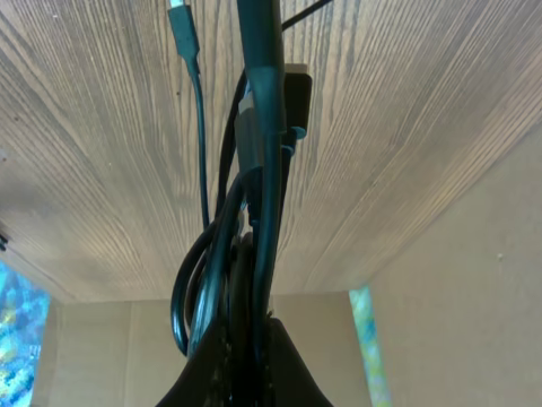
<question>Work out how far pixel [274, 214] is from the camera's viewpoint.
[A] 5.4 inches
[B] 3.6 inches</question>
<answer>[B]</answer>
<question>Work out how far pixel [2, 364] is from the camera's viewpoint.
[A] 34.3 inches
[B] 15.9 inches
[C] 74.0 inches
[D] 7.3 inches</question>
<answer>[A]</answer>
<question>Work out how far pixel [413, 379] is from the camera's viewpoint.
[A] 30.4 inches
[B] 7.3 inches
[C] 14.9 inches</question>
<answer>[A]</answer>
